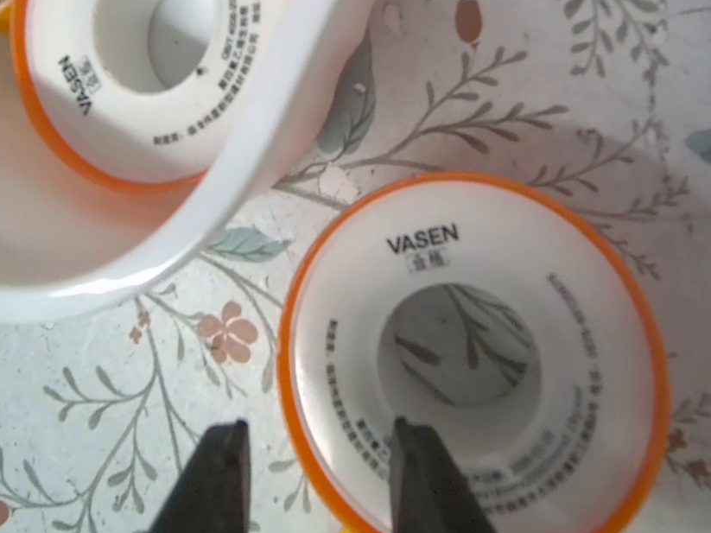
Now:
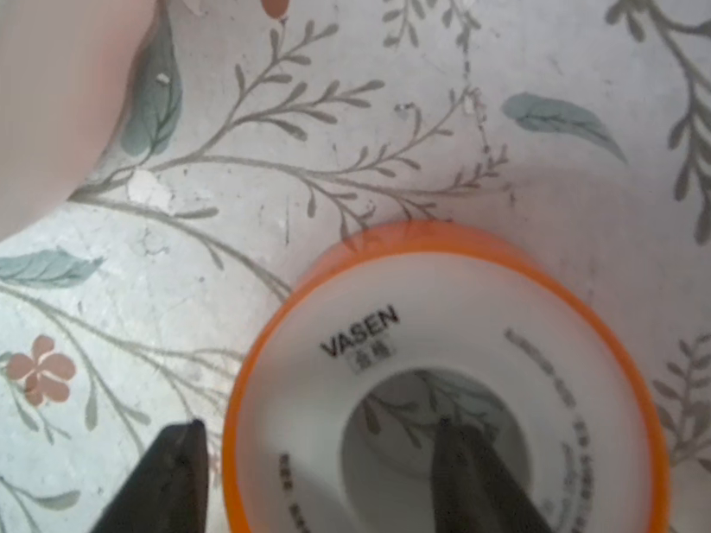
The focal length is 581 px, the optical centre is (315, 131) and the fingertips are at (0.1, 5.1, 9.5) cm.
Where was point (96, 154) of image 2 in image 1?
[302, 149]
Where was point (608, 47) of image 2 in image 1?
out of view
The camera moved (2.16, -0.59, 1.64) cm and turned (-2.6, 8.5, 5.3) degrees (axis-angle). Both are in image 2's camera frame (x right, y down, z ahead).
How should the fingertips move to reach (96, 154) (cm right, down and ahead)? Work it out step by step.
Match in image 1: (302, 149)
Lens distortion: small
Corrected for the turn = (302, 149) rotated by (2.6, -8.5, -5.3) degrees = (215, 128)
Shift in x = 215 - 96 = 119 px
Pixels from centre = 215 - 315 = -100 px
Depth = (focal length · move right - pixels from centre · move ahead) / shift = (581 · 2.16 - (-100) · 1.64) / 119 = (1254.96 - (-164)) / 119 = 1418.96 / 119 = 11.9 cm
Right of the camera = (x - centre x) · depth / focal length = (96 - 315) · 11.9 / 581 = -4.5 cm
Down from the camera = (y - centre y) · depth / focal length = (154 - 131) · 11.9 / 581 = 0.5 cm
From the fingertips = (right, down, depth) - fingertips = (-4.5, 0.5, 11.9) - (0.1, 5.1, 9.5) = (-4.6, -4.6, 2.4) cm
Would the fingertips close on that exact spot? no
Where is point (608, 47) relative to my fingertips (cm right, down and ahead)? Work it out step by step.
Match in image 1: out of view, so can't triangulate
Estimated depth ≈ 11.3 cm
Right of the camera = (x - centre x) · depth / focal length = (608 - 315) · 11.3 / 581 = 5.7 cm
Down from the camera = (y - centre y) · depth / focal length = (47 - 131) · 11.3 / 581 = -1.6 cm
From the fingertips = (right, down, depth) - fingertips = (5.7, -1.6, 11.3) - (0.1, 5.1, 9.5) = (5.6, -6.7, 1.8) cm
Would the fingertips close on that exact spot? no
